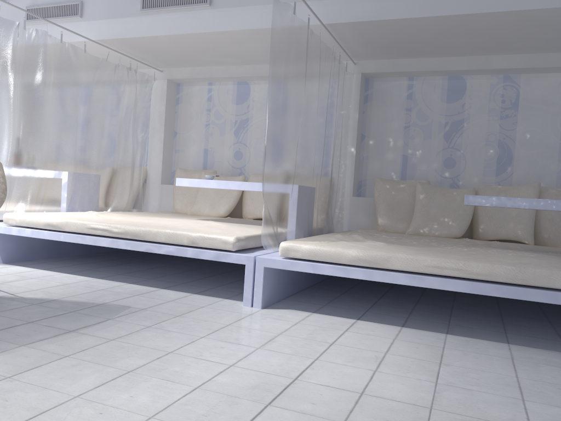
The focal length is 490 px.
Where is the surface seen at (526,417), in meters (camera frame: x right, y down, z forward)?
(0.79, 0.67, 1.57)

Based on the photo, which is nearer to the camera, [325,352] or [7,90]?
[325,352]

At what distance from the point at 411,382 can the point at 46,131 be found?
11.7ft

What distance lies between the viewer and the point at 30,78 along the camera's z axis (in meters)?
3.89

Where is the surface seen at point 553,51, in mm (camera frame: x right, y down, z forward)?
(2248, -1310, 3998)

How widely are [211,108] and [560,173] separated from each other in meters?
3.53

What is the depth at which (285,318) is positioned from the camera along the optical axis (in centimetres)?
263

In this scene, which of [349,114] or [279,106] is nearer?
[279,106]

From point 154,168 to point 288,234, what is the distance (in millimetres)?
2687

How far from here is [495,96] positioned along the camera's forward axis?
4.39 metres

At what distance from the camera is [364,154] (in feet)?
15.8

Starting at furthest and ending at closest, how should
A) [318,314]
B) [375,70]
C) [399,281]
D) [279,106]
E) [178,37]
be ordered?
[375,70] > [178,37] > [279,106] > [318,314] > [399,281]

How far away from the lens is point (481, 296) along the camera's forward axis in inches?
145

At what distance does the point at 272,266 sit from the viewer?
2782 mm

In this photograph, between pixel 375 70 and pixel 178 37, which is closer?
pixel 178 37

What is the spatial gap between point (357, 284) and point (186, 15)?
2.69m

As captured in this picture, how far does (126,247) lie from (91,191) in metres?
1.71

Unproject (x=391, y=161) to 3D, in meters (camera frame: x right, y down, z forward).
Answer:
(1.08, -0.48, 4.72)

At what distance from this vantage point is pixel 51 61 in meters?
4.03

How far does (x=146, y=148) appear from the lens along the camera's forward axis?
228 inches

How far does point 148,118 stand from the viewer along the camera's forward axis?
207 inches

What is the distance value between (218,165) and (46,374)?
3925 millimetres

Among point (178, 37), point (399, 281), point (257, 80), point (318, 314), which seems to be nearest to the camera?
point (399, 281)
